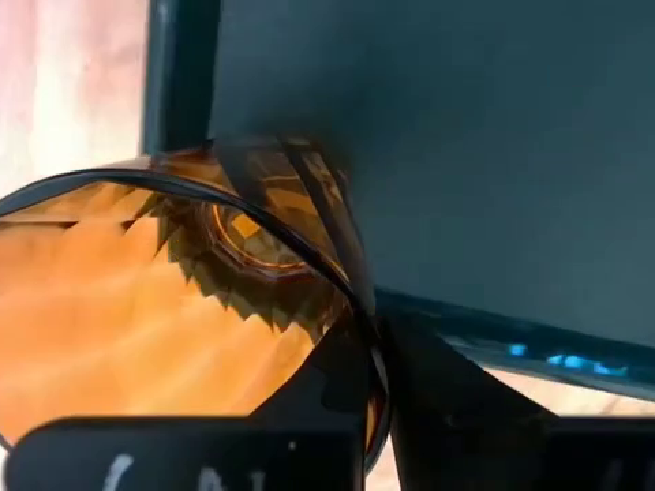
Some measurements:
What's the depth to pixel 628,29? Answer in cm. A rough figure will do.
The depth is 18 centimetres.
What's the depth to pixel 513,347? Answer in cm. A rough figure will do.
The depth is 23 centimetres.
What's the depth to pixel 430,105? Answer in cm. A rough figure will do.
The depth is 19 centimetres.
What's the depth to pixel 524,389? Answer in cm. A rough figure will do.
The depth is 24 centimetres.
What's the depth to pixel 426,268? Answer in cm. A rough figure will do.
The depth is 22 centimetres.
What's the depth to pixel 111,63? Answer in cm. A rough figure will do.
The depth is 19 centimetres.
